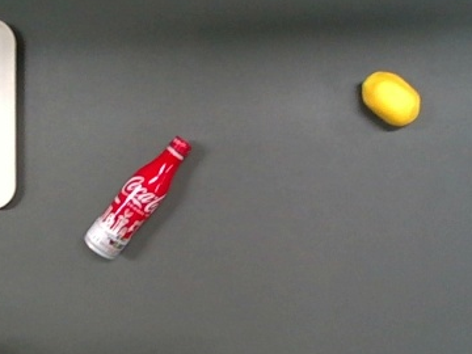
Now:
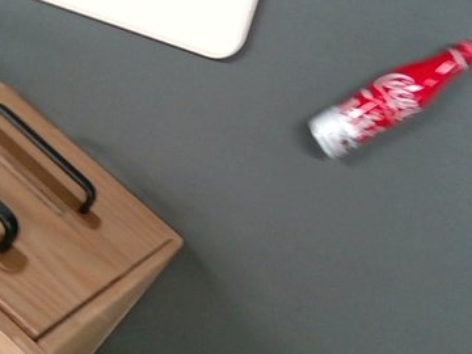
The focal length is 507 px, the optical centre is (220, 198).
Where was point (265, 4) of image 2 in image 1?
[23, 155]
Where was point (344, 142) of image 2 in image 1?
[111, 242]
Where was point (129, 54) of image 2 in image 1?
out of view
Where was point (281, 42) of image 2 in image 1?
[45, 180]
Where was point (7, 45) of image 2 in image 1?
out of view
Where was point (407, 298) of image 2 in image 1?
[222, 353]
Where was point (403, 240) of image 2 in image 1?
[199, 305]
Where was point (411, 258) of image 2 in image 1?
[211, 319]
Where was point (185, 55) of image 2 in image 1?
out of view
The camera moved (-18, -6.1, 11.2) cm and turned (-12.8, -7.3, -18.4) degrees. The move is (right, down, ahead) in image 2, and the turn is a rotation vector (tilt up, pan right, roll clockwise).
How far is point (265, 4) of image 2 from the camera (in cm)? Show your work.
Match in image 1: (23, 155)
Lens distortion: small
With the camera's turn undone = (23, 155) rotated by (12.8, 7.3, 18.4) degrees = (126, -10)
Shift in x = 126 − 265 = -139 px
Pixels from centre = 126 − 220 = -94 px
Depth = (focal length × move right − pixels from centre × move ahead) ÷ shift = (507 × (-18) − (-94) × 11.2) ÷ (-139) = (-9126 − (-1052.8)) ÷ (-139) = -8073.2 ÷ (-139) = 58.1 cm
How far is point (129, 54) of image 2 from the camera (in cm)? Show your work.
Match in image 1: out of view, so can't triangulate
Depth ≈ 63.3 cm
